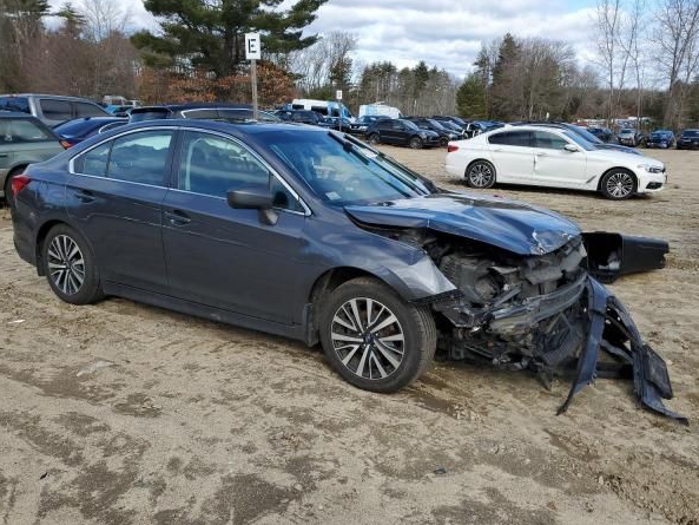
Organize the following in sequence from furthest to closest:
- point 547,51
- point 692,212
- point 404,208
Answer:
point 547,51 > point 692,212 > point 404,208

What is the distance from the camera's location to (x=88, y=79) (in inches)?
1916

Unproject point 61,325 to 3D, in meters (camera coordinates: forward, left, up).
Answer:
(4.99, 2.37, -0.52)

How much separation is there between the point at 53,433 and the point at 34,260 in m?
2.67

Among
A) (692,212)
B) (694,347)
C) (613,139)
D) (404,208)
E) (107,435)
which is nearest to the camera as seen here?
(107,435)

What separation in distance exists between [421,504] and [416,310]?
3.78 feet

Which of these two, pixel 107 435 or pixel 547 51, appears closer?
pixel 107 435

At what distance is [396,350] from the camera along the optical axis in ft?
12.2

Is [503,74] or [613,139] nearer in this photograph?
[613,139]

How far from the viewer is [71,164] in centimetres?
524

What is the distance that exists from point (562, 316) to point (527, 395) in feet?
1.83

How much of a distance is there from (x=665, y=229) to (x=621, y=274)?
12.8 feet

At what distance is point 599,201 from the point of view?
1291 cm

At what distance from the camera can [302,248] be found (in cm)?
396

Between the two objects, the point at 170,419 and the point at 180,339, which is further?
the point at 180,339

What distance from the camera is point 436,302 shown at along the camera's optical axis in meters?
3.58

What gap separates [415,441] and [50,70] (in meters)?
53.5

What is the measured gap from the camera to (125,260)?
483cm

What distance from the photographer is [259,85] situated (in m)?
39.9

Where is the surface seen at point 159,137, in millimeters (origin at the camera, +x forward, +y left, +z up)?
(4701, 1469, 967)

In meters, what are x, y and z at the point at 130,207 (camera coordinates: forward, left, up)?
(4.69, 1.69, 0.43)

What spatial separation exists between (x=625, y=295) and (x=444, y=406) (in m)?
3.22

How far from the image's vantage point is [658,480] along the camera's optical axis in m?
3.06
